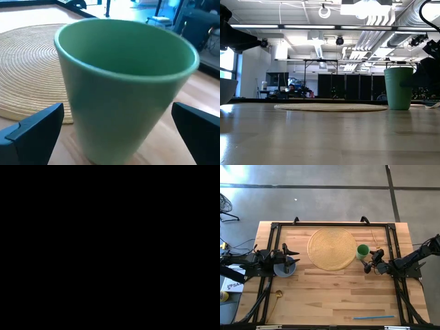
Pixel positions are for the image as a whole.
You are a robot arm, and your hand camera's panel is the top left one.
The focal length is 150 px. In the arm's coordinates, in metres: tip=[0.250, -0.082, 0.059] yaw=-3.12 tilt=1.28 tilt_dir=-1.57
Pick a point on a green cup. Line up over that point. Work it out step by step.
Green cup: at (124, 82)
Where the gripper would land: (112, 157)
Error right in the picture ~ -0.006 m, after correcting for the viewing angle (in raw pixels, the point is right of the landing spot)
Error up in the picture ~ -0.026 m, after correcting for the viewing angle (in raw pixels, the point is above the landing spot)
Picture right, in the arm's axes = (cos(yaw), sin(yaw)) = (cos(-3.12), sin(-3.12)) = (-1.000, -0.022)
Picture up, in the arm's axes = (-sin(yaw), cos(yaw)) = (0.022, -1.000)
Move = error right * picture right + error up * picture up = -0.006 * (-1.000, -0.022) + (-0.026) * (0.022, -1.000) = (0.005, 0.026) m
Target = tip + move = (0.250, -0.082) + (0.005, 0.026) = (0.255, -0.056) m
Length of the move = sqrt(0.005**2 + 0.026**2) = 0.026 m
Lined up before moving (within 0.02 m)? 0.026 >= 0.02, so no
